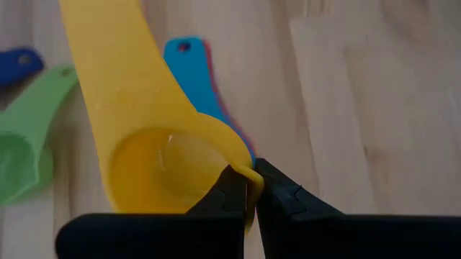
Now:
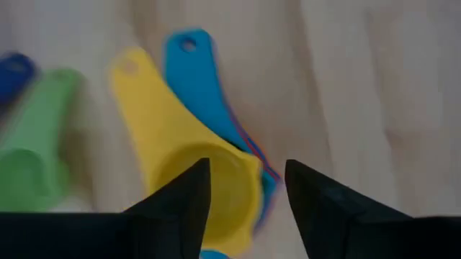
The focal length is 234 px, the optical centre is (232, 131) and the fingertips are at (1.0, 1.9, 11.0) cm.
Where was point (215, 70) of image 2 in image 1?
[210, 71]
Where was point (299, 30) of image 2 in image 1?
[291, 55]
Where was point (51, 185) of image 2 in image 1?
[34, 171]
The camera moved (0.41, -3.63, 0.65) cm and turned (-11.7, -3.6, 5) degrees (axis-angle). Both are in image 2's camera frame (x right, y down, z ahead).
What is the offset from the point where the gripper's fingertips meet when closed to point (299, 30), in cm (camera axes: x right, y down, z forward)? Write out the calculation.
In image 1: (291, 55)
Lens distortion: small
Without the rotation = (291, 55) rotated by (11.7, 3.6, -5) degrees = (304, -11)
Shift in y = -11 - 30 = -41 px
Pixels from centre = -11 - 131 = -142 px
Depth = (focal length × move down - pixels from centre × move ahead) / shift = (234 × (-3.63) - (-142) × 0.65) / (-41) = (-849.42 - (-92.3)) / (-41) = -757.12 / (-41) = 18.5 cm
Right of the camera = (x - centre x) × depth / focal length = (299 - 232) × 18.5 / 234 = 5.3 cm
Down from the camera = (y - centre y) × depth / focal length = (30 - 131) × 18.5 / 234 = -8.0 cm
From the fingertips = (right, down, depth) - fingertips = (5.3, -8.0, 18.5) - (1.0, 1.9, 11.0) = (4.3, -9.9, 7.5) cm
Between the fingers? no
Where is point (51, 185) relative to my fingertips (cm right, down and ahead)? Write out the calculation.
In image 1: (34, 171)
Lens distortion: small
Without the rotation = (34, 171) rotated by (11.7, 3.6, -5) degrees = (63, 137)
Shift in y = 137 - 185 = -48 px
Pixels from centre = 137 - 131 = 6 px
Depth = (focal length × move down - pixels from centre × move ahead) / shift = (234 × (-3.63) - 6 × 0.65) / (-48) = (-849.42 - 3.9) / (-48) = -853.32 / (-48) = 17.8 cm
Right of the camera = (x - centre x) × depth / focal length = (51 - 232) × 17.8 / 234 = -13.8 cm
Down from the camera = (y - centre y) × depth / focal length = (185 - 131) × 17.8 / 234 = 4.1 cm
From the fingertips = (right, down, depth) - fingertips = (-13.8, 4.1, 17.8) - (1.0, 1.9, 11.0) = (-14.8, 2.2, 6.8) cm
Between the fingers? no
